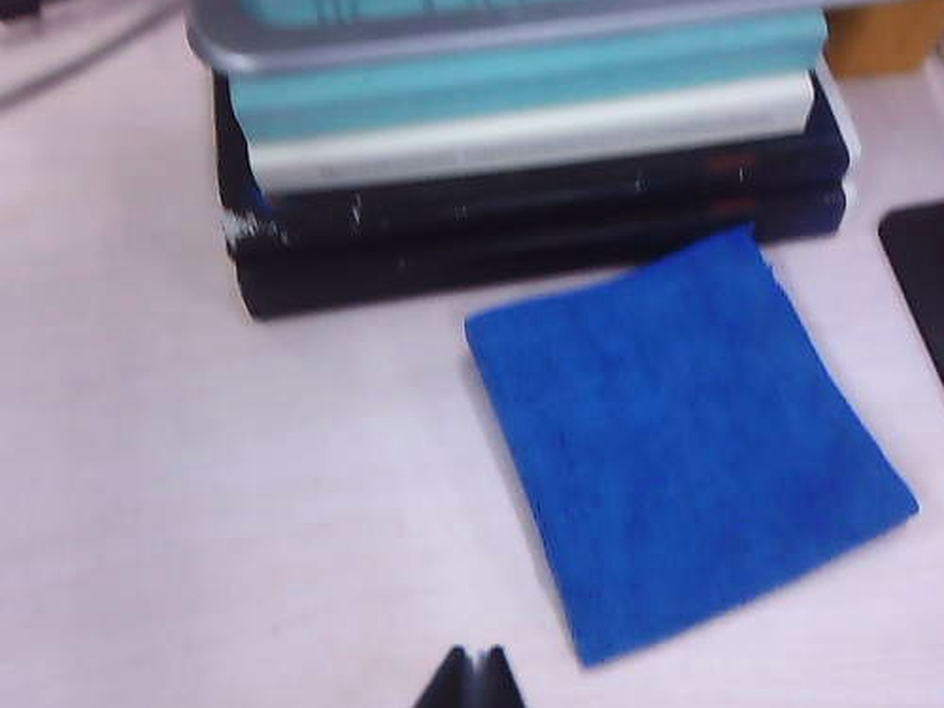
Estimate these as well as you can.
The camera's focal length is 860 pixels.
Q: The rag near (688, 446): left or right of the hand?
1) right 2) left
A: 1)
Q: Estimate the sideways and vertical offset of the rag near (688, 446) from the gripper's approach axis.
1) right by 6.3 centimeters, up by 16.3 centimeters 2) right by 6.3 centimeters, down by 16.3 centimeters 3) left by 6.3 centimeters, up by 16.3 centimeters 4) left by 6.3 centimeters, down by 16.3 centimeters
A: 2)
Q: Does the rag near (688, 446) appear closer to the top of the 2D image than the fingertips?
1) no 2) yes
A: 2)
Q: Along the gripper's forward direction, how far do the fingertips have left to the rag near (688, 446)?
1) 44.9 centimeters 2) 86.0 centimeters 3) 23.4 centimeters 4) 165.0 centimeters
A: 3)
